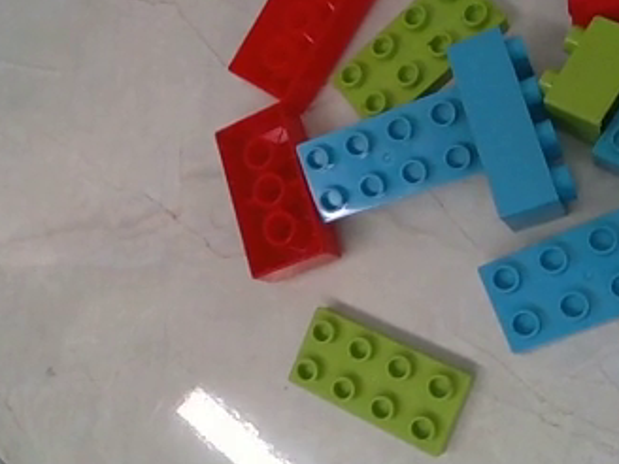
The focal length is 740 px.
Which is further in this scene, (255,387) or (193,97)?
(193,97)

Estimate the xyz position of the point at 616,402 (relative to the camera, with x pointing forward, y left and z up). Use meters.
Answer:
(0.252, -0.101, -0.057)

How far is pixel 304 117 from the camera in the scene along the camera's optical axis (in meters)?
0.312

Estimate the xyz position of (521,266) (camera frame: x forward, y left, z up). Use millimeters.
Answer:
(252, -70, -12)

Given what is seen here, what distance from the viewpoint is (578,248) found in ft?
0.806

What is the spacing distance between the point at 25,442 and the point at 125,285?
3.68 inches

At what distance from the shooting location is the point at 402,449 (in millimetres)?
277

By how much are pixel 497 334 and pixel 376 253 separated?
0.055 m

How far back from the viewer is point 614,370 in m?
0.254

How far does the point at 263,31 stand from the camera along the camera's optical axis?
30.1 cm

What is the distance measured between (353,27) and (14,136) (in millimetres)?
191

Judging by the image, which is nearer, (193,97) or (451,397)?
(451,397)

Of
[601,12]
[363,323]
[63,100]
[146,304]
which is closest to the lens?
[601,12]

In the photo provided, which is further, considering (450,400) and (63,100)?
(63,100)

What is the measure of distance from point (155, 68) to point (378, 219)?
0.134 metres

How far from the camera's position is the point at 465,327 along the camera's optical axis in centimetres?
27.5

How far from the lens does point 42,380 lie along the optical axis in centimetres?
34.8

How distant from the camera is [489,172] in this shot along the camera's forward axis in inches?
9.76

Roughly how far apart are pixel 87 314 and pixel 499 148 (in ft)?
0.664

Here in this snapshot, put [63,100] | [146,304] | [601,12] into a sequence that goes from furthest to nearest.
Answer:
[63,100] → [146,304] → [601,12]

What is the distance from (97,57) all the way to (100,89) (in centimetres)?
1.8

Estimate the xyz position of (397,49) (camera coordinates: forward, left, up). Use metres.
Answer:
(0.291, -0.033, 0.070)

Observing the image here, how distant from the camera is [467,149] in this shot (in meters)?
0.258
